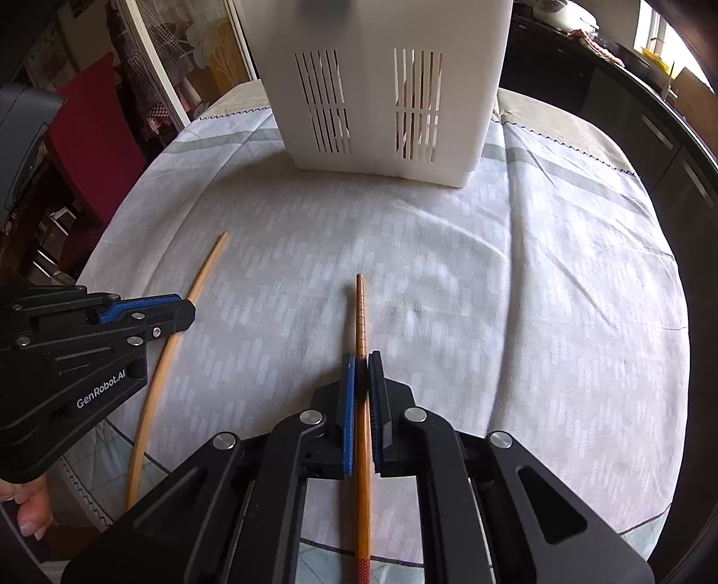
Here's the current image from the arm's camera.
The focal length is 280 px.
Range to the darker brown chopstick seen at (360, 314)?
Around 0.135 m
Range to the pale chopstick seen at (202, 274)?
Around 0.159 m
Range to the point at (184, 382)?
Around 0.133 m
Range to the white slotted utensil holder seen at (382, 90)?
Around 0.115 m
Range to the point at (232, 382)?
Around 0.131 m
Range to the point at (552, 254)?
Around 0.141 m
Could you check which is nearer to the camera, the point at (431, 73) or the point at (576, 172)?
The point at (431, 73)
